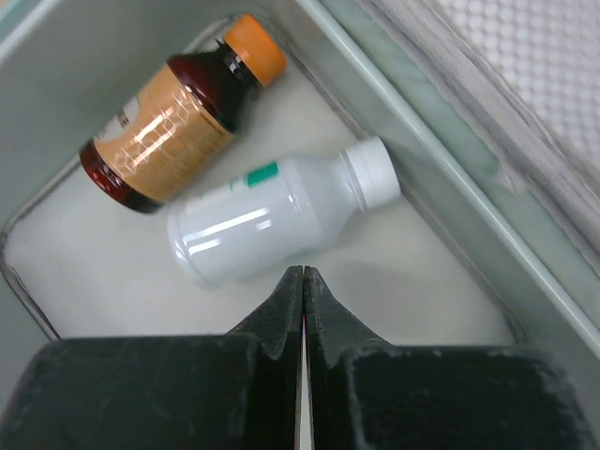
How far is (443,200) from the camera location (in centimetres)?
14.4

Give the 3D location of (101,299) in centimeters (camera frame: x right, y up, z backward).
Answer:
(-11.8, -3.9, -20.9)

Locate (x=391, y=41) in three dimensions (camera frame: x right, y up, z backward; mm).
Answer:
(24, 54, -104)

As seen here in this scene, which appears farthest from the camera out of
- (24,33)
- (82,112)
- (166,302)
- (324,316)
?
(166,302)

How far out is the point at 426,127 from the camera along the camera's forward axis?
113 millimetres

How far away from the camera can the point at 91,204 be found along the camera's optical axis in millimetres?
207

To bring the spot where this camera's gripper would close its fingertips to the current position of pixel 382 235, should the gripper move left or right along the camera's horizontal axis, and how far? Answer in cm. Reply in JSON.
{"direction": "right", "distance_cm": 4.0}

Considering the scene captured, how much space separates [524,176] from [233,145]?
0.463ft

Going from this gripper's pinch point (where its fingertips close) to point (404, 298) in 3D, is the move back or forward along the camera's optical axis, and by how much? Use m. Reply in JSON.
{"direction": "forward", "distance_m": 0.038}

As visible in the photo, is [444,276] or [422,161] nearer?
[422,161]

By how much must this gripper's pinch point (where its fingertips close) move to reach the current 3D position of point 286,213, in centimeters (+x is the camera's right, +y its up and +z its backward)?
(-0.7, 2.5, -0.1)

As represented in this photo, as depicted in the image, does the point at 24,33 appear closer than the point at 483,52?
No

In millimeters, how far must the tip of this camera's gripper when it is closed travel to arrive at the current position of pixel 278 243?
18

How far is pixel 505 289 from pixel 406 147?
0.08 meters

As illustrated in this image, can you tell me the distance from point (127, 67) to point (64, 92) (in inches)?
1.19

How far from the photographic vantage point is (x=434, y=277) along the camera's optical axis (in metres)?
0.18

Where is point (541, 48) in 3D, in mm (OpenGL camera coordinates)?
(59, 46, -93)

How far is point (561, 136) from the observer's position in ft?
0.30

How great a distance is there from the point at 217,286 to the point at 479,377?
0.15m

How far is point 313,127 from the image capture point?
0.19m

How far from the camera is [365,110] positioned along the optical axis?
0.15 m

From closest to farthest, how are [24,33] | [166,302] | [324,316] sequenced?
1. [324,316]
2. [24,33]
3. [166,302]

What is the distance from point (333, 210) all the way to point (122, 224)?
0.13 meters

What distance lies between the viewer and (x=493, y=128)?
0.314 ft

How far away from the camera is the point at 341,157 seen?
0.521 ft

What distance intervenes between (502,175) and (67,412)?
107mm
